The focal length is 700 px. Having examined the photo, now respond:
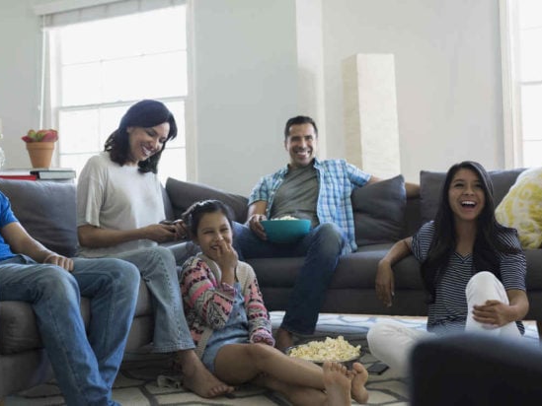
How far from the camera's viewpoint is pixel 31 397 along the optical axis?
233 cm

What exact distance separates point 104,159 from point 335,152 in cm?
273

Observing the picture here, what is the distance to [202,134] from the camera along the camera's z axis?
5.16 m

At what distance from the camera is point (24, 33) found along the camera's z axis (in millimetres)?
5744

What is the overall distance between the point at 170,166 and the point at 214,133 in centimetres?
55

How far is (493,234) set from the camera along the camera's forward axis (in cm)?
245

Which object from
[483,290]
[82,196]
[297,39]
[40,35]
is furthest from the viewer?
[40,35]

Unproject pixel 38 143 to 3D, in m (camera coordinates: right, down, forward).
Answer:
(-1.63, -0.42, 4.81)

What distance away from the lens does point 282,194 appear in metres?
3.54

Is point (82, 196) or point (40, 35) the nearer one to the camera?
point (82, 196)

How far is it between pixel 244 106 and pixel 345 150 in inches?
30.8

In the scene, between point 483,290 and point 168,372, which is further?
point 168,372

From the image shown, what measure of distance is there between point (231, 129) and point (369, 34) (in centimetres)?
121

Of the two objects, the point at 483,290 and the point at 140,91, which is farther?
the point at 140,91

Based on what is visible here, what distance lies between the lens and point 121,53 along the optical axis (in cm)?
559

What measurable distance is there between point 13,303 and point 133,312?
378 mm

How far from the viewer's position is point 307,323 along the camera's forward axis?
2.81 metres

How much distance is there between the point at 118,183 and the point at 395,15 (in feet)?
10.0

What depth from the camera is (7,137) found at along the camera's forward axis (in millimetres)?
5803

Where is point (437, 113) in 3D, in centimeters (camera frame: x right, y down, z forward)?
(117, -63, 496)

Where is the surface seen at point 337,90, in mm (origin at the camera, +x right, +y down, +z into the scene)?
(482, -826, 5130)

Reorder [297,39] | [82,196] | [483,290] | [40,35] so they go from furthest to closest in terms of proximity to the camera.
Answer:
[40,35], [297,39], [82,196], [483,290]

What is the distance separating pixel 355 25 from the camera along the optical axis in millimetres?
5090
